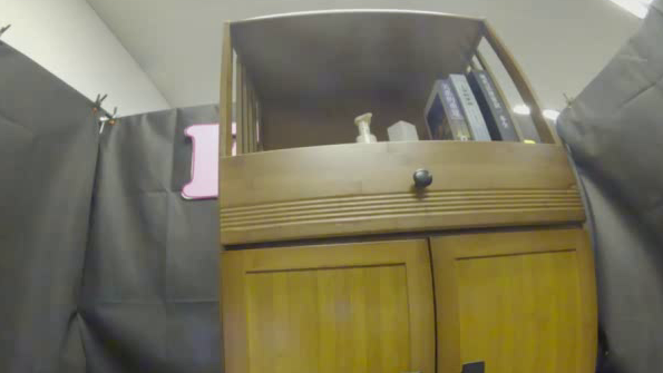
Q1. How far back from the lens is the round knob near x=421, y=179? [meters] No need to be exact.
A1. 0.44 m.

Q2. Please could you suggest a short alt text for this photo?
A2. Wooden cabinet with books on its shelf

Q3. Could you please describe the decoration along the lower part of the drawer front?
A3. It has a band of parallel horizontal grooves running across it.

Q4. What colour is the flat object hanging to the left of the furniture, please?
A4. Pink

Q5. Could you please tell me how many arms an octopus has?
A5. An octopus has eight arms.

